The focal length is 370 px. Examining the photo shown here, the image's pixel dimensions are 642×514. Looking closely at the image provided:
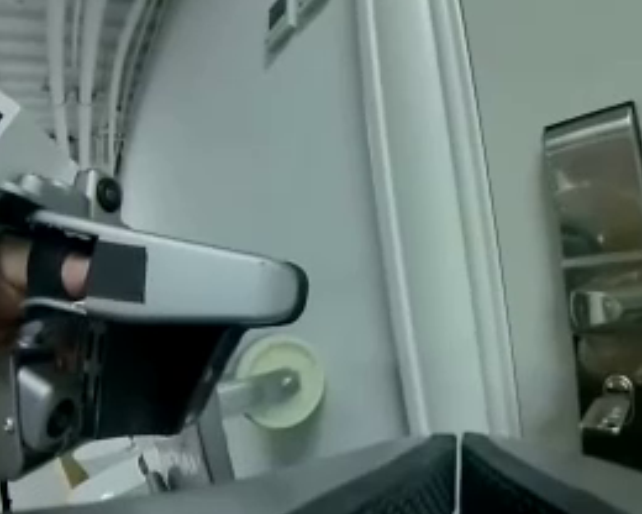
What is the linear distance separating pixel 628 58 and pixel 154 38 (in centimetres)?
242.2

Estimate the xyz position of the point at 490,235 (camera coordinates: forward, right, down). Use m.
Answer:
(0.285, 0.138, -0.018)

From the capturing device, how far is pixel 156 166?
1.692 meters

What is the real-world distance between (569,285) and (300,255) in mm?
403

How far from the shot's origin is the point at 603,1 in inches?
7.08

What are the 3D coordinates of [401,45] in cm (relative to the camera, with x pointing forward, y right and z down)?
(33.5, 6.8, -21.0)

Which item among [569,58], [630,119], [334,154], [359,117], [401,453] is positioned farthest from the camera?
[334,154]

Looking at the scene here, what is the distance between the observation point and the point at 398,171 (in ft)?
1.123

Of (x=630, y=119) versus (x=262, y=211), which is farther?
(x=262, y=211)

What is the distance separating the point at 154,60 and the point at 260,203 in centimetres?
174.0

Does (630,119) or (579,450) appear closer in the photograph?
(630,119)

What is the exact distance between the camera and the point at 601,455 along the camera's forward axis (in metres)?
0.200

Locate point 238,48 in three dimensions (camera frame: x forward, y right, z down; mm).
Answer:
(783, -200, -444)

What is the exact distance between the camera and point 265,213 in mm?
667

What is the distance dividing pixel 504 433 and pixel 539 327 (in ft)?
0.358

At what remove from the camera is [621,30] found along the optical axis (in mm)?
174

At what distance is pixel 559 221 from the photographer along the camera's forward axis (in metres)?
0.224

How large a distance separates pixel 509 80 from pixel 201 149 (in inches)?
35.86

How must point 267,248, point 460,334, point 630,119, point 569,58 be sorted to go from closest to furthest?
point 630,119, point 569,58, point 460,334, point 267,248

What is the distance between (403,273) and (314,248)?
0.679 ft

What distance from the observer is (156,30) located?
6.338ft

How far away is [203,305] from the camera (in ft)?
0.452

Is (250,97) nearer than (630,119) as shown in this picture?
No
